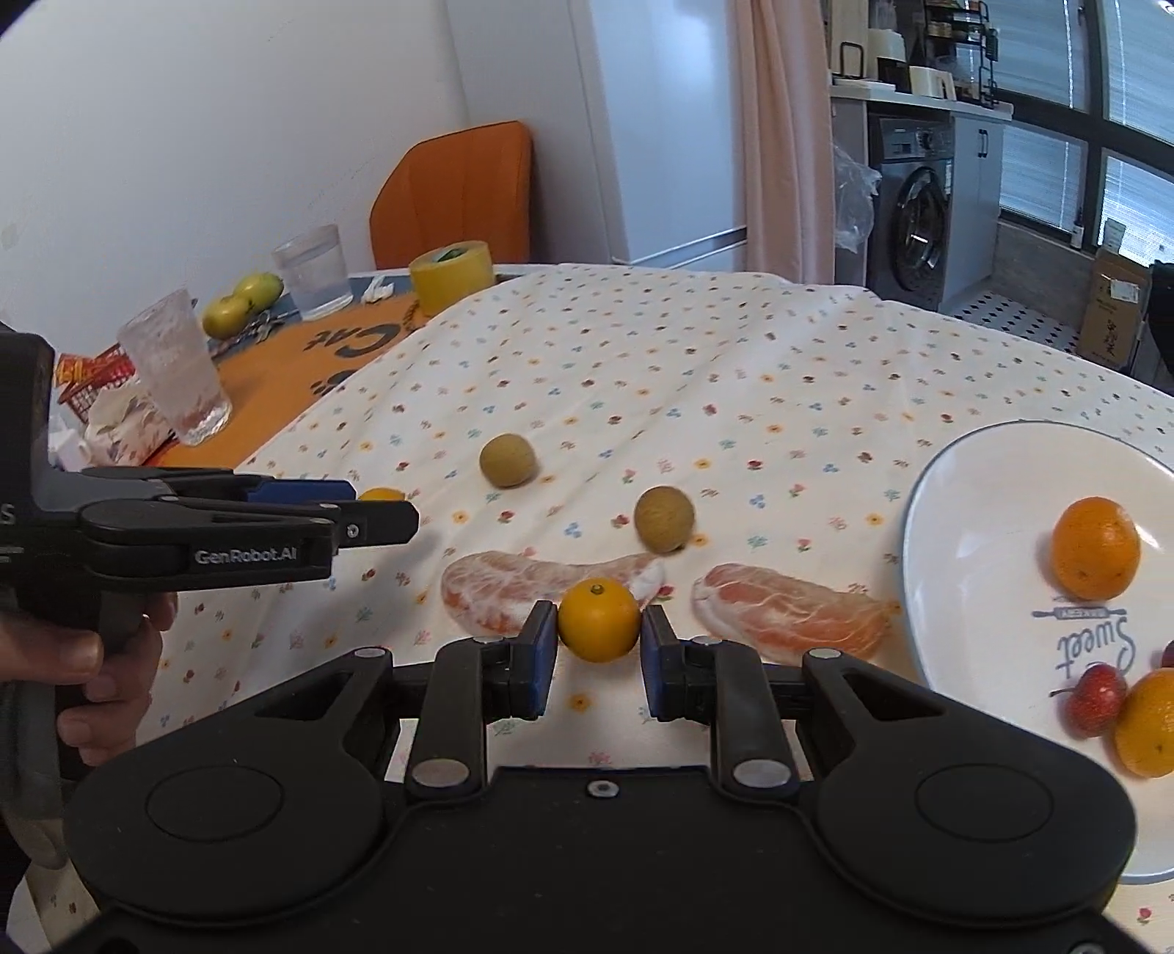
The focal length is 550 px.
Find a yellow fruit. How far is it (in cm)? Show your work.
Location: (596, 610)
Opposite edges: (598, 578), (598, 663)
Size in pixels = 663 − 578 = 85 px
Physical size ≈ 2.2 cm
Depth = focal length × physical size / size in pixels = 550 × 2.2 / 85 = 14.2 cm
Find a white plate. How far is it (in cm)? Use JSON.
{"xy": [992, 637], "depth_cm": 16.0}
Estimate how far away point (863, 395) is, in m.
0.291
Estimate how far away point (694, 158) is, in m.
0.898
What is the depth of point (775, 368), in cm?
32.3
